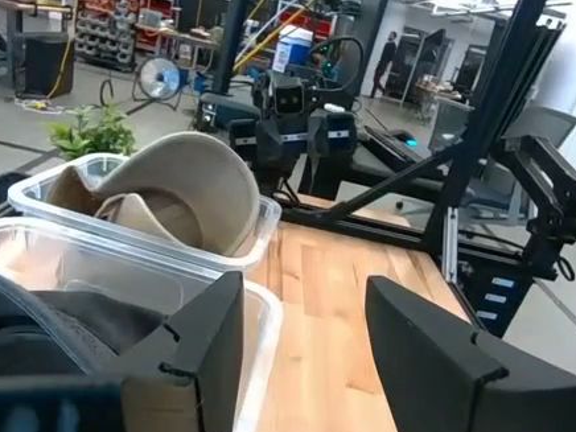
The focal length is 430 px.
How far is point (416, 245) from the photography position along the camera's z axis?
0.844 m

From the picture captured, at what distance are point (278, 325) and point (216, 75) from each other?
2.971 feet

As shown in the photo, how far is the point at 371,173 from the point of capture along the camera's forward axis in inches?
42.85

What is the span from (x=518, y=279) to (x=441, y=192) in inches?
9.97

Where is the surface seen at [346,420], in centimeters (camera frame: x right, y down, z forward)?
(5.9, 20.7, 43.3)

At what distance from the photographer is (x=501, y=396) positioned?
0.057 metres

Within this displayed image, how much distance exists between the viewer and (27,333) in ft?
0.756

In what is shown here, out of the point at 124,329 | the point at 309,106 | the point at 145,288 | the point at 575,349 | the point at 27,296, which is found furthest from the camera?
the point at 575,349

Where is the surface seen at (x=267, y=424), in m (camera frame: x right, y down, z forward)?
(-0.020, 0.199, 0.405)

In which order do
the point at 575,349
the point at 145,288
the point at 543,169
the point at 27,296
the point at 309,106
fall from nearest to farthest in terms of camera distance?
1. the point at 27,296
2. the point at 145,288
3. the point at 309,106
4. the point at 543,169
5. the point at 575,349

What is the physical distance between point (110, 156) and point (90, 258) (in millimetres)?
195

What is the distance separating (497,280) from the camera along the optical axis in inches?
34.10

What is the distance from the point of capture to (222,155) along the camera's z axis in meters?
0.445

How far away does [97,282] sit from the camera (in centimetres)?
38.1

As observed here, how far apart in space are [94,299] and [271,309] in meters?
0.129

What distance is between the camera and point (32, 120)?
313.1cm

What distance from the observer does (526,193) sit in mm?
924

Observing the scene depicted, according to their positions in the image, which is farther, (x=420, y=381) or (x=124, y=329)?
(x=124, y=329)

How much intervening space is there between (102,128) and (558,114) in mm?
2355

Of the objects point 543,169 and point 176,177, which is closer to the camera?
point 176,177

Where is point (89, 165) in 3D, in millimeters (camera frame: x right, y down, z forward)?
(-237, -60, 499)

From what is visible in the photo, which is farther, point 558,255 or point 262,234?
point 558,255

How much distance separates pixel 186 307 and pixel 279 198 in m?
0.768
